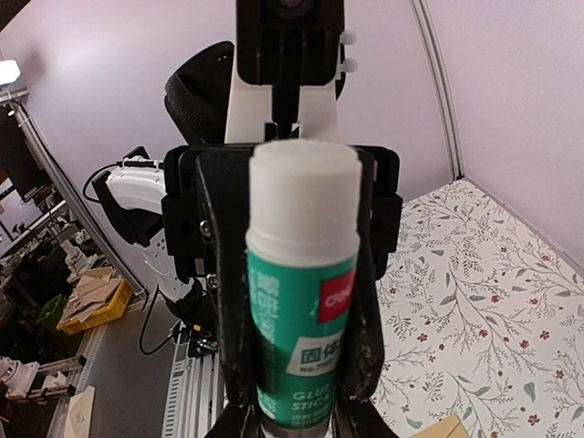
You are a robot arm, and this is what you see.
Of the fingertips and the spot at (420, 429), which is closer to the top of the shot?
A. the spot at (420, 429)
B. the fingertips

B

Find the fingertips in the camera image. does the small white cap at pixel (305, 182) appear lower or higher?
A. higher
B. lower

A

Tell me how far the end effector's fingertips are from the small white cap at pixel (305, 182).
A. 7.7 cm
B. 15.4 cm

A

